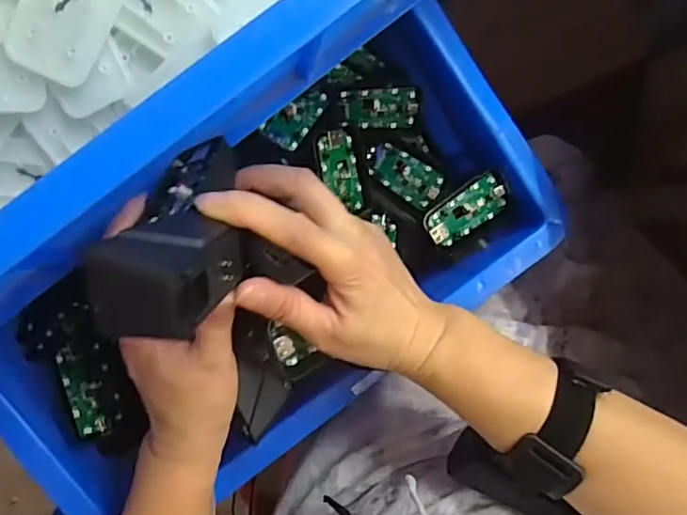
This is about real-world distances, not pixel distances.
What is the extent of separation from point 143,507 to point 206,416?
0.065 meters

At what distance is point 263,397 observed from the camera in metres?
0.333

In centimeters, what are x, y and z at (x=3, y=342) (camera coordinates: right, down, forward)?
(-22.9, 5.7, 36.7)

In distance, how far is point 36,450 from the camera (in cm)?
35.1

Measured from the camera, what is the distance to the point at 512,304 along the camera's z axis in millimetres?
445

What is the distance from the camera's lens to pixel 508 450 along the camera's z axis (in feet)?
0.959

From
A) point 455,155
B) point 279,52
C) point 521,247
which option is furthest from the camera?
point 455,155

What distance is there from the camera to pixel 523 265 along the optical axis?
388mm

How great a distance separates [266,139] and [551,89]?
43.8 cm

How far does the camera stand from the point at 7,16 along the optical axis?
10.97 inches

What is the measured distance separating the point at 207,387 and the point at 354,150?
21.0cm

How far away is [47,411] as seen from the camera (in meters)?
0.368

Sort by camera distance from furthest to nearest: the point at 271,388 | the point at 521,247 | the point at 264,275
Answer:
the point at 521,247 > the point at 271,388 > the point at 264,275

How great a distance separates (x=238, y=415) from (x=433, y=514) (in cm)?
13.4

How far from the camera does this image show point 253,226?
0.809 ft

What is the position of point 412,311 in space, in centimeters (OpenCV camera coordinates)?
(3.7, 2.9, 29.4)

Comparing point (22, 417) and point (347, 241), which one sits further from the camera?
point (22, 417)

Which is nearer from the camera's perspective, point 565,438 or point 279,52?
point 279,52

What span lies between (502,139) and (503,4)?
34.8 centimetres

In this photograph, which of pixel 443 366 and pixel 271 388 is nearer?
pixel 443 366

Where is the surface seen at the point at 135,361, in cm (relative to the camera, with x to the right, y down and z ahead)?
(-11.0, 5.5, 28.7)

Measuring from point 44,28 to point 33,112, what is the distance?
1.78 inches

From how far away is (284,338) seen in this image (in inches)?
11.71
